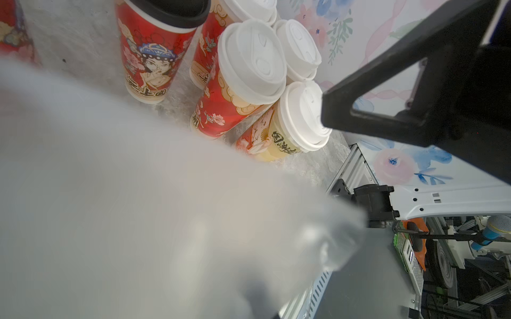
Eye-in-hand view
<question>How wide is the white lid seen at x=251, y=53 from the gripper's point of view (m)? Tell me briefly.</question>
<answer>The physical width of the white lid seen at x=251, y=53 comes out to 0.073 m.</answer>
